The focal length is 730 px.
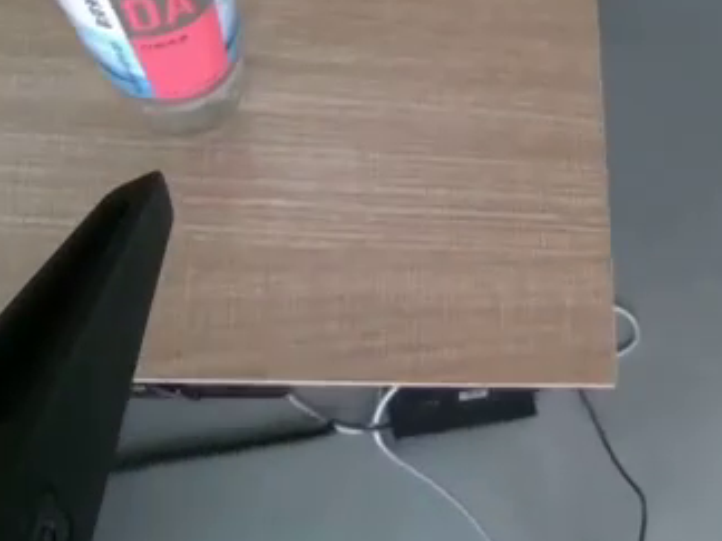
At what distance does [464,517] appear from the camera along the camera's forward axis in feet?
3.503

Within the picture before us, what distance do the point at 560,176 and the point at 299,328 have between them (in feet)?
0.469

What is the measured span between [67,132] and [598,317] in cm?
25.3

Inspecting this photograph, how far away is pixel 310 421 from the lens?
1.067 m

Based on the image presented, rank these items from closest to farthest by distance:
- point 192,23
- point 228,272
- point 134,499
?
point 192,23, point 228,272, point 134,499

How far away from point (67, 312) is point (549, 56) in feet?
1.034

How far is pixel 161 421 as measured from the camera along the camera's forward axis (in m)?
1.059

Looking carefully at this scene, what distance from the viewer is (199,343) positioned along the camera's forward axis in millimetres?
314

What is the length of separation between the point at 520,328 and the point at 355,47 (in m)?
0.154

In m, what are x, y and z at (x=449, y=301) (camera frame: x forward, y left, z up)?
(0.328, -0.040, -0.014)

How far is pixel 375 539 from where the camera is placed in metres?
1.061

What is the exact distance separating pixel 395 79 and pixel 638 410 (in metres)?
0.893

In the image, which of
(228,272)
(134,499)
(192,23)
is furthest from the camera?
(134,499)

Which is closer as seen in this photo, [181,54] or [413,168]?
[181,54]

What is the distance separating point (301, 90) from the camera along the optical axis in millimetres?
339

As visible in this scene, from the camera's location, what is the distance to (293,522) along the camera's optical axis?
1056 millimetres

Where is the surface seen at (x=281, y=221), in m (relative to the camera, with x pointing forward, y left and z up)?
(0.327, 0.034, 0.022)

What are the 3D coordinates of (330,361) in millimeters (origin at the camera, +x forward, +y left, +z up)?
(317, 12, -39)

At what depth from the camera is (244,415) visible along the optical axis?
106.3cm

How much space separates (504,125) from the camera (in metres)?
0.345

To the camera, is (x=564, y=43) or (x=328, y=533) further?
(x=328, y=533)

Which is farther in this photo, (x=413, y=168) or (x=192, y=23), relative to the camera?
(x=413, y=168)

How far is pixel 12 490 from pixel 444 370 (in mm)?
260
